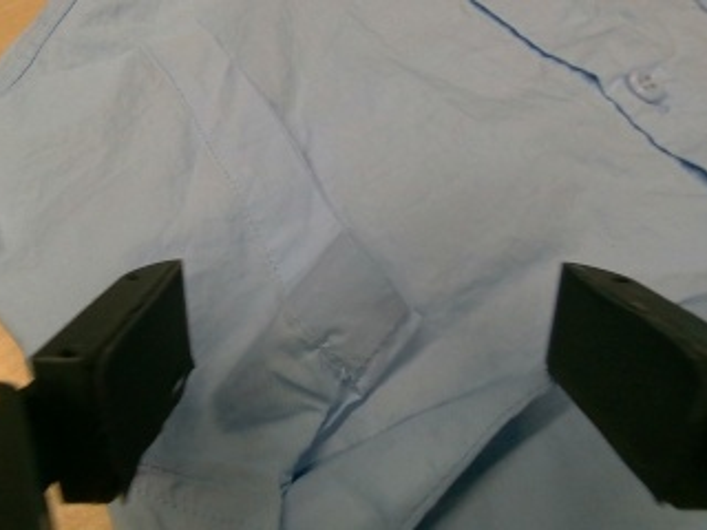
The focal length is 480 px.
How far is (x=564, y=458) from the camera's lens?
9.1 cm

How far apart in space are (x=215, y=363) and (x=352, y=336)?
0.031 meters

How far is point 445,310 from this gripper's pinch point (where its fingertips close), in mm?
21

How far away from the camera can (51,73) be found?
164 mm

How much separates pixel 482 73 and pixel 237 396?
0.123 meters

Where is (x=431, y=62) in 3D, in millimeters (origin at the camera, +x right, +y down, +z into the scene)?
(25, -66, 158)

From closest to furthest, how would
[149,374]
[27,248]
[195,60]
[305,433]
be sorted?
[149,374]
[305,433]
[27,248]
[195,60]

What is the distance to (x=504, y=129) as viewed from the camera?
0.146 meters

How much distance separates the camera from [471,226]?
131 mm

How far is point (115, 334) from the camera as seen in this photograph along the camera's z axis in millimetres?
66

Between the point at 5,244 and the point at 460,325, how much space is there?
0.423 ft

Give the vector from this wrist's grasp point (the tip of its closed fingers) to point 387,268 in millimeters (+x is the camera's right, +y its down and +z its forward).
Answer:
(6, -7, 12)

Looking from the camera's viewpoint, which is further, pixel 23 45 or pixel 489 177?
pixel 23 45

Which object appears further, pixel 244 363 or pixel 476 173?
pixel 476 173

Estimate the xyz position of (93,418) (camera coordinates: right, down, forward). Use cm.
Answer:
(-3.5, 2.0, 6.2)

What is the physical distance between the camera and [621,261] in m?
0.125

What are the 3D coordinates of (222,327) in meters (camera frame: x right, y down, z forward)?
(-0.030, 0.015, 0.109)

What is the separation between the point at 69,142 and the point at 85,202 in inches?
1.02

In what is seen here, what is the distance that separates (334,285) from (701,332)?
0.248ft

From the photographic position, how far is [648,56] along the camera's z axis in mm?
156

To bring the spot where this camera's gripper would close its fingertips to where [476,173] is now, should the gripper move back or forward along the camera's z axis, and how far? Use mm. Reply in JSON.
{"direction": "forward", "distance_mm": 25}

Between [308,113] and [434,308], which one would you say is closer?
[434,308]

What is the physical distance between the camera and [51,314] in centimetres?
11.8

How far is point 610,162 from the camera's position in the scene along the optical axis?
139mm

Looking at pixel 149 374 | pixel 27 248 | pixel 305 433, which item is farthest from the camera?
pixel 27 248

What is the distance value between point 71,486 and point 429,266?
9.1 cm

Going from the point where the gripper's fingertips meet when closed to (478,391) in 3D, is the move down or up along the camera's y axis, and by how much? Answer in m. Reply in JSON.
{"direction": "down", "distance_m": 0.021}
